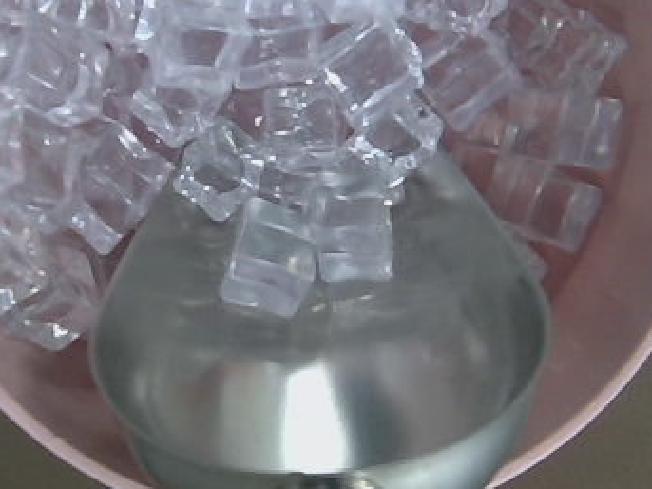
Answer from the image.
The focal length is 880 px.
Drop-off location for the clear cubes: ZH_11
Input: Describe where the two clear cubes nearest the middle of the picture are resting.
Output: They are resting on the shiny metal scoop.
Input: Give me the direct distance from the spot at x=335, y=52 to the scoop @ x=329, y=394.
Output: 4 inches
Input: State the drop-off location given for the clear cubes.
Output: The clear cubes should go to ZH_11.
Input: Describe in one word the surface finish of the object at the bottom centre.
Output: shiny
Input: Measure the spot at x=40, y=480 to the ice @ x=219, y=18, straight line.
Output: 6 inches
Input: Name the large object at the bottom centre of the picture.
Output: a metal scoop
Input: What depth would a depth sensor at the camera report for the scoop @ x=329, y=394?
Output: 7 inches
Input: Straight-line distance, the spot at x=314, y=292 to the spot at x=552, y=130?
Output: 4 inches
